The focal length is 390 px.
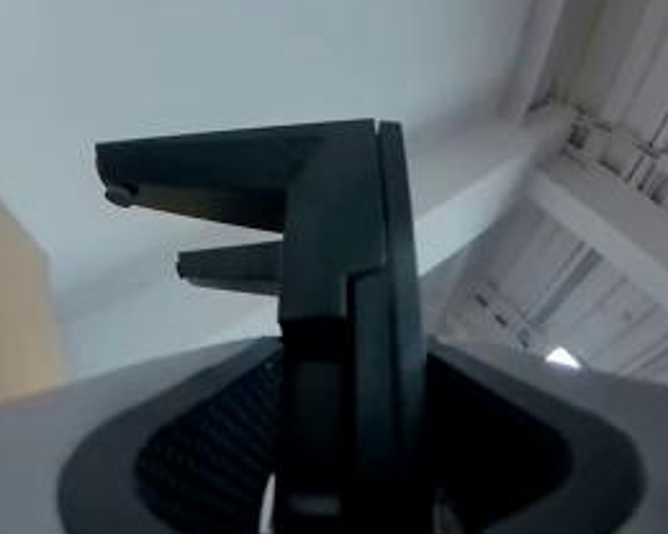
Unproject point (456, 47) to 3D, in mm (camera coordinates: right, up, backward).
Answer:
(414, 706, -1104)

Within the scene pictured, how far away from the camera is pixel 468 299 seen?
10.770 ft

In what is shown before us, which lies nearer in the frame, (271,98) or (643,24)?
(271,98)

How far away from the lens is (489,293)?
3.007m

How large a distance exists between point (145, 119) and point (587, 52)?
1.765 metres

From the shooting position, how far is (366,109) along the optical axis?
3.637 feet

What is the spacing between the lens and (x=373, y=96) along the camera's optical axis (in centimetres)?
108.3

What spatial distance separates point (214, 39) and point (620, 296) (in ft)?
7.745

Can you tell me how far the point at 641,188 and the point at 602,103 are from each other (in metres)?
0.441

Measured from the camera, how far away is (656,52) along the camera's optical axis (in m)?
1.107

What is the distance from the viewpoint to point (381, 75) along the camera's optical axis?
1031mm

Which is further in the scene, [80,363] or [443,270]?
[443,270]

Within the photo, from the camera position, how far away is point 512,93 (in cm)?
144.2

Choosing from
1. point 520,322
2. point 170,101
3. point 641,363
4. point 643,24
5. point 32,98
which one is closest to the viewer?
point 32,98

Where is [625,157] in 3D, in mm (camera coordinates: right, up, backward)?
(1353, 427, -1501)

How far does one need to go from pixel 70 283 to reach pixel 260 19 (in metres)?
0.877

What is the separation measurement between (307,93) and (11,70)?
0.684m

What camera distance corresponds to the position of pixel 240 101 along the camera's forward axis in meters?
0.848

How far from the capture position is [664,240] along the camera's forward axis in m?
1.397

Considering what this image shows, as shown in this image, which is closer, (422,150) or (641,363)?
(422,150)

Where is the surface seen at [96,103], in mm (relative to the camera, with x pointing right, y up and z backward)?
(-485, 304, -657)

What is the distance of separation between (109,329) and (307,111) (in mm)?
854

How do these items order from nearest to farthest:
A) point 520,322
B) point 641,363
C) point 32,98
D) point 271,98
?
point 32,98
point 271,98
point 641,363
point 520,322
